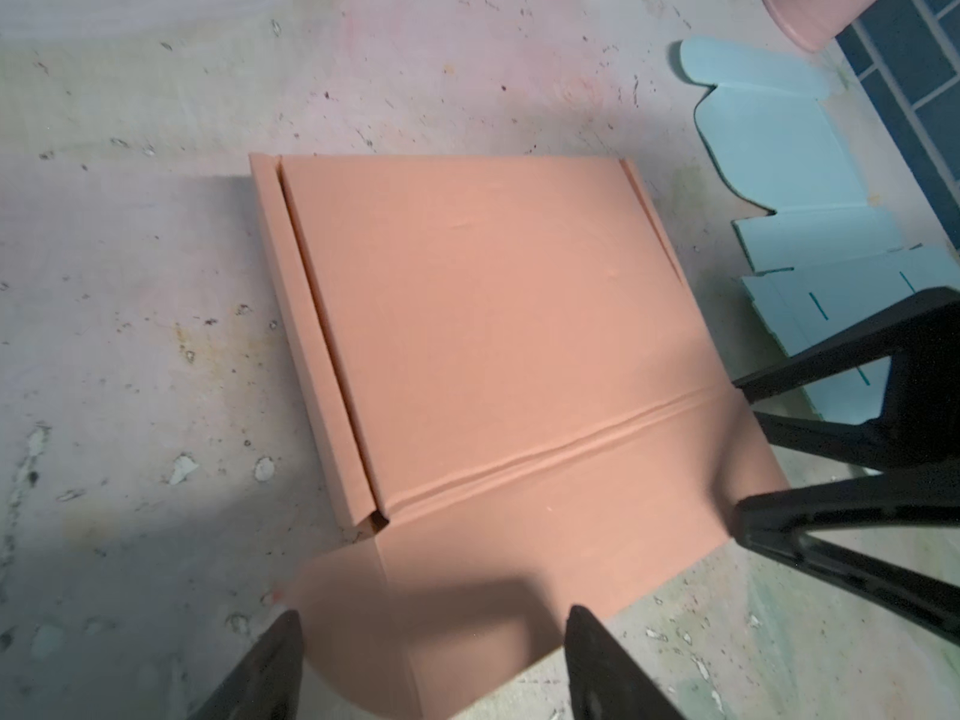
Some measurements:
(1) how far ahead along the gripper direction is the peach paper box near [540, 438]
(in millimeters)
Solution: about 38 mm
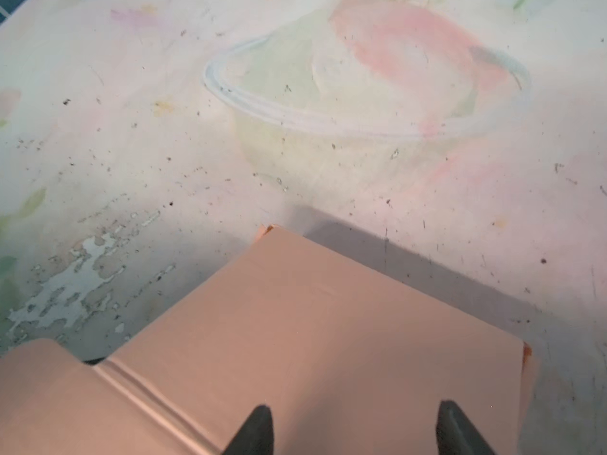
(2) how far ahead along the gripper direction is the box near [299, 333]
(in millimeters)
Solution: about 50 mm
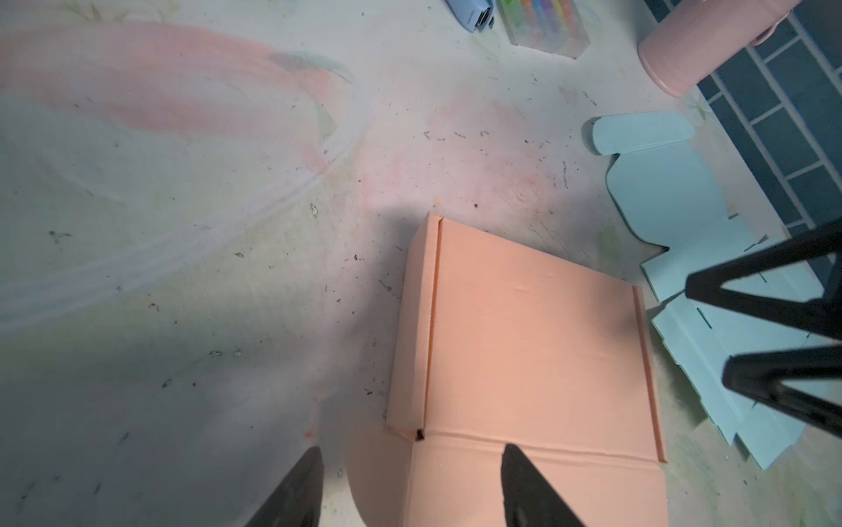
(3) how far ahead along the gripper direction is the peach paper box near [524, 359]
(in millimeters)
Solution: about 57 mm
